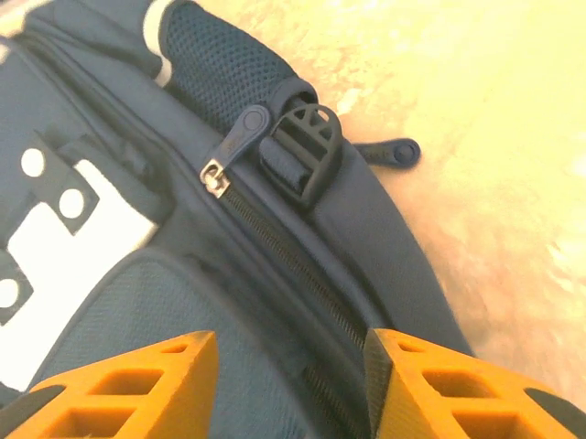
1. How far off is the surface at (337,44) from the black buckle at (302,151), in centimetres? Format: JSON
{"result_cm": 9}
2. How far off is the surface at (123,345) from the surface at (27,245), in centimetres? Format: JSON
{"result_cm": 9}
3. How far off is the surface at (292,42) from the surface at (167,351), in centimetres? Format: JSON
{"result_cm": 18}
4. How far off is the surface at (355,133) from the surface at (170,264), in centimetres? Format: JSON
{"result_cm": 11}
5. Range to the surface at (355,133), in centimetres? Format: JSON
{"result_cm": 18}
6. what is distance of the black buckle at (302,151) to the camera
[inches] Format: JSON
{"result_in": 5}
